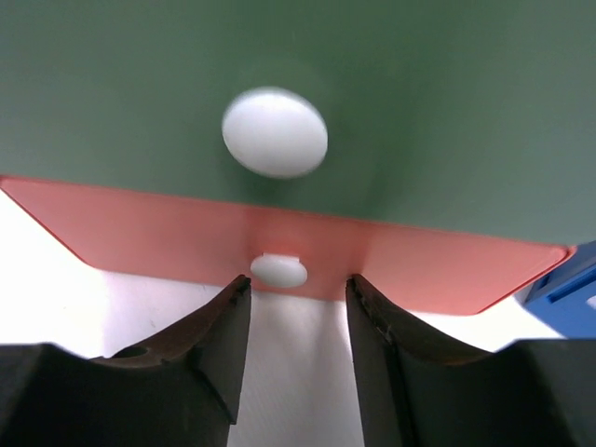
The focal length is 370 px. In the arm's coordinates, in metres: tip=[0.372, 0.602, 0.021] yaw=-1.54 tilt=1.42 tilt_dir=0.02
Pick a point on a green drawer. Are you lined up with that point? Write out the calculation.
Green drawer: at (447, 112)
Going straight down, the gripper lands at: (297, 283)
Offset right in the image ≈ 0.023 m
Offset up in the image ≈ -0.010 m (as if seen from straight overhead; perspective puts the point's pixel above the landing spot)
Image right, in the arm's axes = (cos(yaw), sin(yaw)) = (cos(-1.54), sin(-1.54)) = (0.031, -1.000)
Image up, in the arm's axes = (-sin(yaw), cos(yaw)) = (1.000, 0.031)
Move = offset right · image right + offset up · image up = 0.023 · (0.031, -1.000) + (-0.010) · (1.000, 0.031) = (-0.009, -0.023) m
Target = tip + move = (0.372, 0.602) + (-0.009, -0.023) = (0.363, 0.579) m
Length of the move = √((-0.009)² + (-0.023)²) = 0.025 m
Lined up (within 0.02 m)? 0.025 ≥ 0.02, so no
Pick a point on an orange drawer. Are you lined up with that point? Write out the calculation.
Orange drawer: at (140, 237)
Going straight down, the gripper lands at: (297, 283)
Offset right in the image ≈ -0.058 m
Offset up in the image ≈ 0.007 m
Image right, in the arm's axes = (cos(yaw), sin(yaw)) = (cos(-1.54), sin(-1.54)) = (0.031, -1.000)
Image up, in the arm's axes = (-sin(yaw), cos(yaw)) = (1.000, 0.031)
Move = offset right · image right + offset up · image up = -0.058 · (0.031, -1.000) + 0.007 · (1.000, 0.031) = (0.005, 0.058) m
Target = tip + move = (0.372, 0.602) + (0.005, 0.058) = (0.377, 0.660) m
Length of the move = √(0.005² + 0.058²) = 0.058 m
Lined up (within 0.02 m)? 0.058 ≥ 0.02, so no
